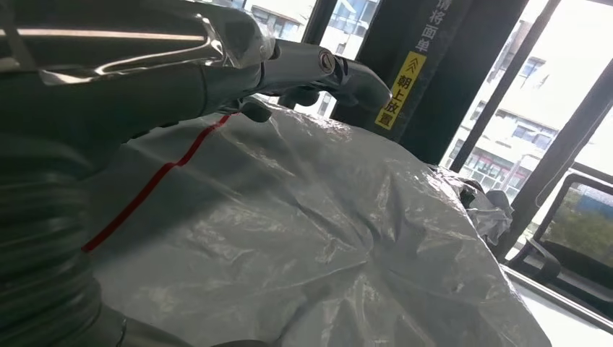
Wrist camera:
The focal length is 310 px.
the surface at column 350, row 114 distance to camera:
0.44 m
